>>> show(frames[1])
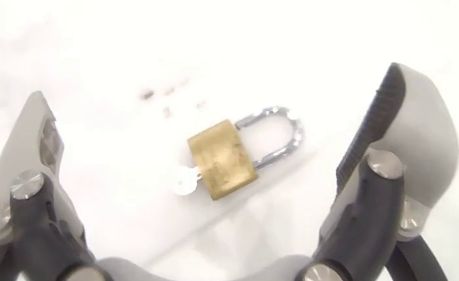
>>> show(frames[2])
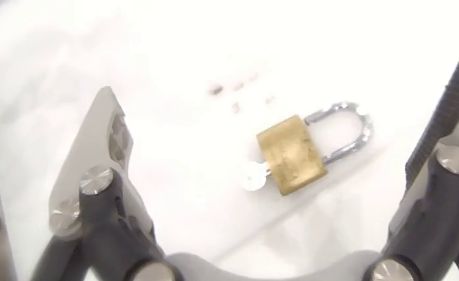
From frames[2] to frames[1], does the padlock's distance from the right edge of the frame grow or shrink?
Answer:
grow
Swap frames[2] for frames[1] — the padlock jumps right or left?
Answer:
left
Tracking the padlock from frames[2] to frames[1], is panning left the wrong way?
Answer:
no
